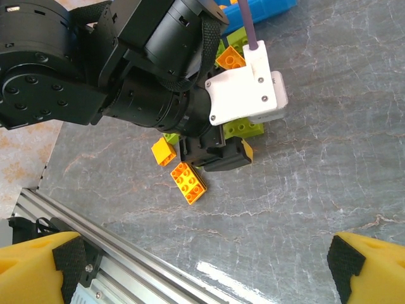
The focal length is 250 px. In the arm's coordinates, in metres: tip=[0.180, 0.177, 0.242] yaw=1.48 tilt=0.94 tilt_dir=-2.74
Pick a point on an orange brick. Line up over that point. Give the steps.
Orange brick: pixel (188, 182)
Where the gripper would land: (318, 239)
Gap right in the image ≈ -0.163 m
Gap up in the image ≈ 0.079 m
Image right, in the arm's axes = (cos(yaw), sin(yaw)) = (cos(1.48), sin(1.48)) = (0.091, 0.996)
Image up, in the arm's axes = (-sin(yaw), cos(yaw)) = (-0.996, 0.091)
Move = gap right × image right + gap up × image up = -0.163 × (0.091, 0.996) + 0.079 × (-0.996, 0.091) = (-0.094, -0.155) m
Goal = tip + move = (0.180, 0.177) + (-0.094, -0.155) = (0.086, 0.022) m
Distance to move = √((-0.094)² + (-0.155)²) = 0.181 m
Lined up before moving (within 0.02 m)? 0.181 ≥ 0.02, so no
